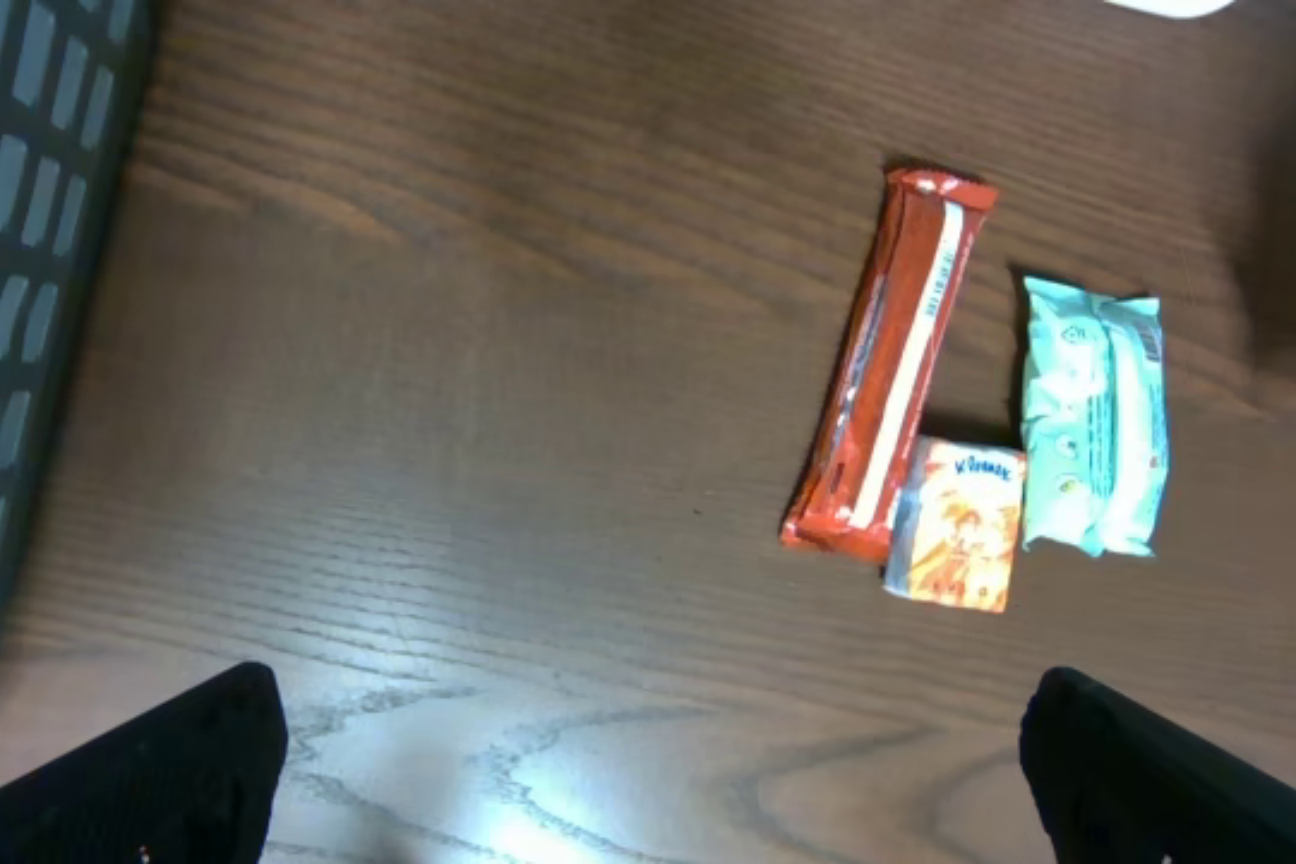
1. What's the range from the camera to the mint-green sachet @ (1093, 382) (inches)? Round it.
About 13 inches.
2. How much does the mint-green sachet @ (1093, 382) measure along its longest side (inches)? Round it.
About 5 inches.
